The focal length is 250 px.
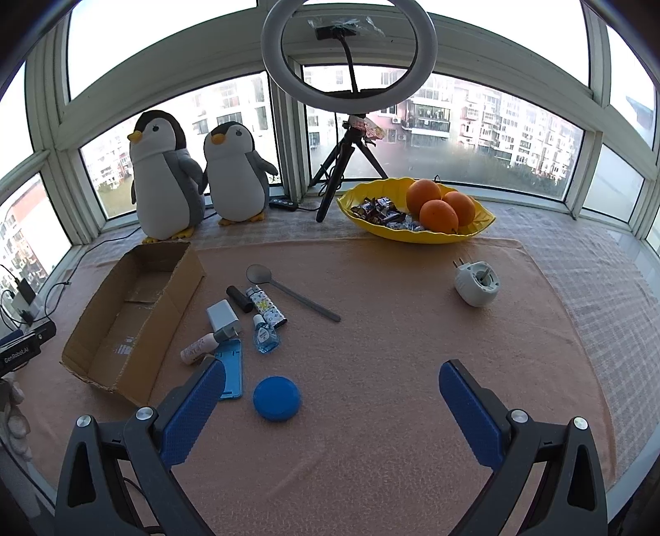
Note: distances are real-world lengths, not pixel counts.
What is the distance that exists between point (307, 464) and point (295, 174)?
0.517 metres

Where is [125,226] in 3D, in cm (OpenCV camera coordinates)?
(-63.1, -18.4, 57.5)

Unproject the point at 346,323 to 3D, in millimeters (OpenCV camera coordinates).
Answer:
(19, 47, 320)

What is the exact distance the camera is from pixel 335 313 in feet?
1.090

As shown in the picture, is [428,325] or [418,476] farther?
[428,325]

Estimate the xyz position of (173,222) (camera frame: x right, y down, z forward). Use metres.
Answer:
(-0.345, -0.139, 0.466)

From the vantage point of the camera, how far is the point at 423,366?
271mm

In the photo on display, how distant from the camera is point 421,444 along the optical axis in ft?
0.683

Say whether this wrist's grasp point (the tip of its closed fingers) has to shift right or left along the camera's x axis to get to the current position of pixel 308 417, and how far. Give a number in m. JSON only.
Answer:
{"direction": "left", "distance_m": 0.025}

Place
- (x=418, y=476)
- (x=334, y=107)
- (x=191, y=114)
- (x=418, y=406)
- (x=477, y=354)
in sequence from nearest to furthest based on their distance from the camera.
(x=418, y=476) < (x=418, y=406) < (x=477, y=354) < (x=334, y=107) < (x=191, y=114)

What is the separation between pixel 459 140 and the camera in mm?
492

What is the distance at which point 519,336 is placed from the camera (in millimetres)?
282

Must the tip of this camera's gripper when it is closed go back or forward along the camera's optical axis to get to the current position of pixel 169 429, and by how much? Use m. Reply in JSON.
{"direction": "back", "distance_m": 0.070}

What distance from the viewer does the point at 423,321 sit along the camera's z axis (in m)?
0.316

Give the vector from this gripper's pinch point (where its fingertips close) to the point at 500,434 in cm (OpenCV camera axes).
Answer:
(5.2, 1.0, -7.3)

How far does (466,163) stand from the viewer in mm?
532

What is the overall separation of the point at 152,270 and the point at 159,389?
256mm

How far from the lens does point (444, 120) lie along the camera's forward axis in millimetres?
458

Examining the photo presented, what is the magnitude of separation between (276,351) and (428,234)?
0.898 ft

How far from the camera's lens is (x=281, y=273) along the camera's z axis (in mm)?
390

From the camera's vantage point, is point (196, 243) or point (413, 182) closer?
point (196, 243)

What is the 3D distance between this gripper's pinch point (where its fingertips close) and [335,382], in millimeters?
152

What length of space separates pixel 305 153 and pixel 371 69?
9.65 inches

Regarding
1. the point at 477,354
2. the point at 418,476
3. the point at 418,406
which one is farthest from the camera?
the point at 477,354

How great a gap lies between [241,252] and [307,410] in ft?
0.981

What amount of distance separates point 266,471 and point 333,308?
0.716ft

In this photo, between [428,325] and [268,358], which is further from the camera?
[428,325]
